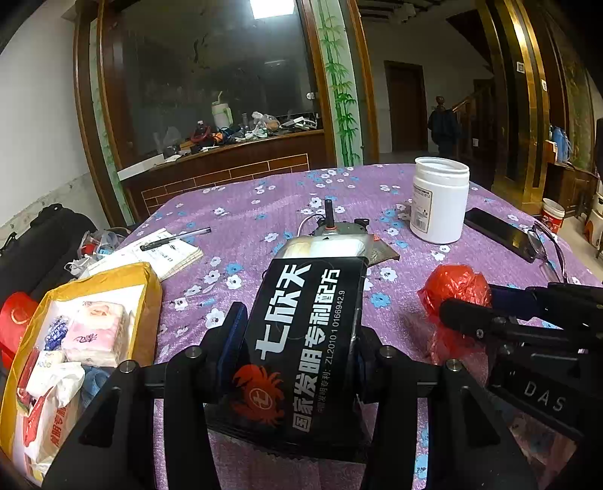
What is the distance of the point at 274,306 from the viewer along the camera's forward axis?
0.302 ft

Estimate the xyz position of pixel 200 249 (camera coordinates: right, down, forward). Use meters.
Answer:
(-0.141, 0.004, 0.349)

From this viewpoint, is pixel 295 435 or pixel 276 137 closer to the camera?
pixel 295 435

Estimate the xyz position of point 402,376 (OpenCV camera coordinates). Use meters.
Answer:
(0.037, 0.042, 0.061)

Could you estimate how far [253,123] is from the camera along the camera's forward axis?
107.6 cm

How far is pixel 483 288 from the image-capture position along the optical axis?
0.107 meters

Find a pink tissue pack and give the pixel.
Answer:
(94, 332)

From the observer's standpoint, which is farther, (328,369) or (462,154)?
(462,154)

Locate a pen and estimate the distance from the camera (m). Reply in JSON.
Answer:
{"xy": [178, 237], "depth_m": 0.391}

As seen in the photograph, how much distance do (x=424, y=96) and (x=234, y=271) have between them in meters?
5.187

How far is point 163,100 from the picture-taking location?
3.344 feet

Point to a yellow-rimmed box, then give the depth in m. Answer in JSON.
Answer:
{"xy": [150, 301], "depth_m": 0.209}

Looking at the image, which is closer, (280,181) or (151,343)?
(151,343)

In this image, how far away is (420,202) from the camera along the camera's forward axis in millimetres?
268

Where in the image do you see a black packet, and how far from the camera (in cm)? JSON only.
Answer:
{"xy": [301, 339], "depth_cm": 7.7}

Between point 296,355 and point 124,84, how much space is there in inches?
67.27

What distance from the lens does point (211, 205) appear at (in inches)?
19.95

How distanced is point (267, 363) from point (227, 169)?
1131 millimetres

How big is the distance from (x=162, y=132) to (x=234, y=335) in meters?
1.474

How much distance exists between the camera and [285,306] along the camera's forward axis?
0.293 ft

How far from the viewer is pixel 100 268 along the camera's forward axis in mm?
315
